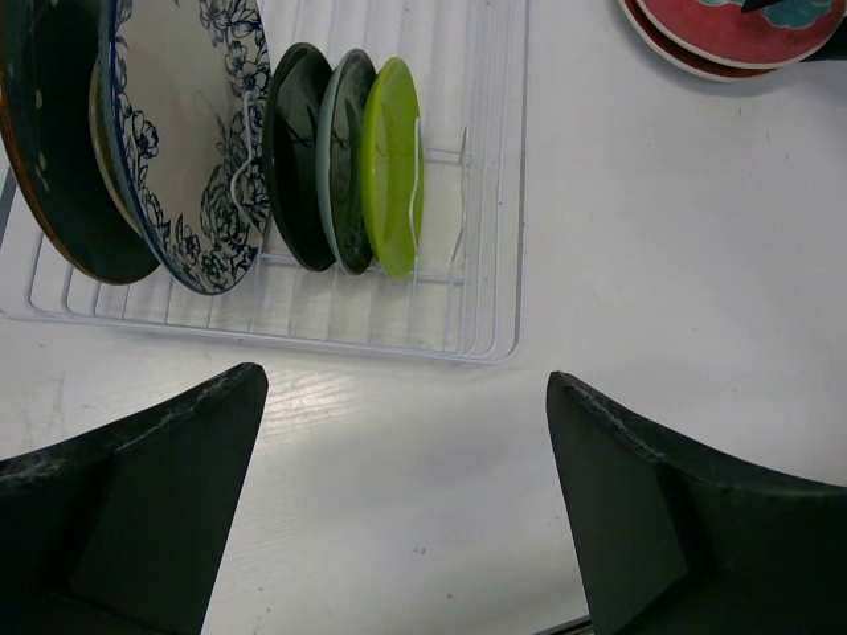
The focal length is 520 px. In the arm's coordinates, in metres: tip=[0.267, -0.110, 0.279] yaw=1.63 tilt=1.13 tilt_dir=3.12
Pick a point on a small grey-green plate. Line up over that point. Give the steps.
Small grey-green plate: at (347, 146)
Going straight down, the gripper lands at: (357, 424)
Gap right in the image ≈ -0.019 m
Gap up in the image ≈ 0.155 m
Image right, in the arm's axes = (cos(yaw), sin(yaw)) = (cos(1.63), sin(1.63)) = (-0.059, 0.998)
Image up, in the arm's axes = (-sin(yaw), cos(yaw)) = (-0.998, -0.059)
Move = gap right × image right + gap up × image up = -0.019 × (-0.059, 0.998) + 0.155 × (-0.998, -0.059) = (-0.154, -0.028) m
Goal = tip + move = (0.267, -0.110) + (-0.154, -0.028) = (0.113, -0.138) m
Length of the move = √((-0.154)² + (-0.028)²) = 0.157 m
Lined up before the move (within 0.02 m)? 0.157 ≥ 0.02, so no
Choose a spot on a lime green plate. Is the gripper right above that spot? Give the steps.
Lime green plate: at (392, 159)
Going straight down, the gripper lands at: (357, 424)
Gap right in the image ≈ 0.010 m
Gap up in the image ≈ 0.160 m
Image right, in the arm's axes = (cos(yaw), sin(yaw)) = (cos(1.63), sin(1.63)) = (-0.059, 0.998)
Image up, in the arm's axes = (-sin(yaw), cos(yaw)) = (-0.998, -0.059)
Move = gap right × image right + gap up × image up = 0.010 × (-0.059, 0.998) + 0.160 × (-0.998, -0.059) = (-0.160, 0.001) m
Goal = tip + move = (0.267, -0.110) + (-0.160, 0.001) = (0.107, -0.109) m
Length of the move = √((-0.160)² + 0.001²) = 0.160 m
Lined up (within 0.02 m)? 0.160 ≥ 0.02, so no
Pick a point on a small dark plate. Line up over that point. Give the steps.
Small dark plate: at (297, 152)
Going straight down, the gripper lands at: (357, 424)
Gap right in the image ≈ -0.047 m
Gap up in the image ≈ 0.150 m
Image right, in the arm's axes = (cos(yaw), sin(yaw)) = (cos(1.63), sin(1.63)) = (-0.059, 0.998)
Image up, in the arm's axes = (-sin(yaw), cos(yaw)) = (-0.998, -0.059)
Move = gap right × image right + gap up × image up = -0.047 × (-0.059, 0.998) + 0.150 × (-0.998, -0.059) = (-0.147, -0.056) m
Goal = tip + move = (0.267, -0.110) + (-0.147, -0.056) = (0.120, -0.166) m
Length of the move = √((-0.147)² + (-0.056)²) = 0.157 m
Lined up before the move (within 0.02 m)? 0.157 ≥ 0.02, so no
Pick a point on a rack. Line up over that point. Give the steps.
Rack: at (490, 199)
Going straight down, the gripper lands at: (357, 424)
Gap right in the image ≈ 0.109 m
Gap up in the image ≈ 0.199 m
Image right, in the arm's axes = (cos(yaw), sin(yaw)) = (cos(1.63), sin(1.63)) = (-0.059, 0.998)
Image up, in the arm's axes = (-sin(yaw), cos(yaw)) = (-0.998, -0.059)
Move = gap right × image right + gap up × image up = 0.109 × (-0.059, 0.998) + 0.199 × (-0.998, -0.059) = (-0.205, 0.097) m
Goal = tip + move = (0.267, -0.110) + (-0.205, 0.097) = (0.062, -0.013) m
Length of the move = √((-0.205)² + 0.097²) = 0.227 m
Lined up before the move (within 0.02 m)? 0.227 ≥ 0.02, so no
